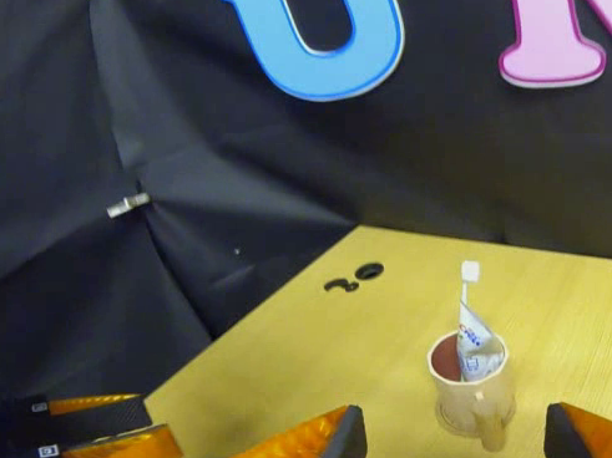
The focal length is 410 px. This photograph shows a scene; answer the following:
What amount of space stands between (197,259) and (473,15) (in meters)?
0.901

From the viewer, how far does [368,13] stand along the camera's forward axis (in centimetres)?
46.5

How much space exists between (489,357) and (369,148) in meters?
0.452

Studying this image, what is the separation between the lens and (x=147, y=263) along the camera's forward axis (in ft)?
3.207

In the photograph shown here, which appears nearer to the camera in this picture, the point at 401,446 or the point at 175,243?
the point at 401,446

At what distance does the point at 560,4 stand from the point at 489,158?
0.270 m

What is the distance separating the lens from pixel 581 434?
0.289ft

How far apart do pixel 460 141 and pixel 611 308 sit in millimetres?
343

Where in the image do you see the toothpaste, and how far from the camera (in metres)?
(474,350), 0.314 metres

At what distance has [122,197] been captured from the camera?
0.932 meters

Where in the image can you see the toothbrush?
[468,288]

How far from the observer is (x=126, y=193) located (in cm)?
94.1

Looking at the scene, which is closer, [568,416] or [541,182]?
[568,416]

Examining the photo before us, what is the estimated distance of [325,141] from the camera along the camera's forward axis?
2.338 ft

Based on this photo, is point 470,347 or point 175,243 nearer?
point 470,347

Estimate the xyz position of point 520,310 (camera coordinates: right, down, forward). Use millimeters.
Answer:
(291, 133, 489)

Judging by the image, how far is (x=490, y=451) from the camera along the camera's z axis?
319mm

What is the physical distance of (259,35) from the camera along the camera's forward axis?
1.963 feet

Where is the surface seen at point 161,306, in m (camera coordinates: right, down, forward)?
(-0.399, 0.222, 1.011)
